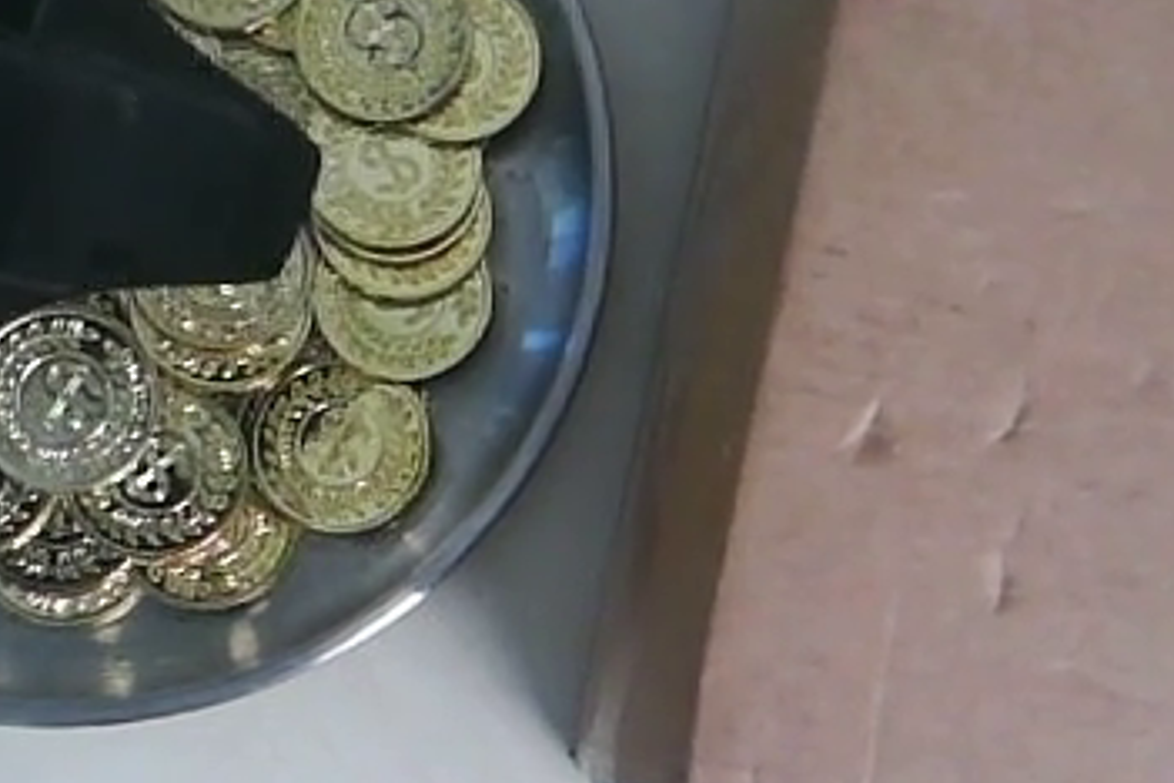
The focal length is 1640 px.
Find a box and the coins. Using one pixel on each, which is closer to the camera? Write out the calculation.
Box: pixel (1168, 393), depth ≈ 23.2 cm
Coins: pixel (336, 225), depth ≈ 31.5 cm
Depths: 23.2 < 31.5
Closer: box
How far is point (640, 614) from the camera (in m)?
0.28
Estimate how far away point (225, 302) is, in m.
0.31
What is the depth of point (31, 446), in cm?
30.8
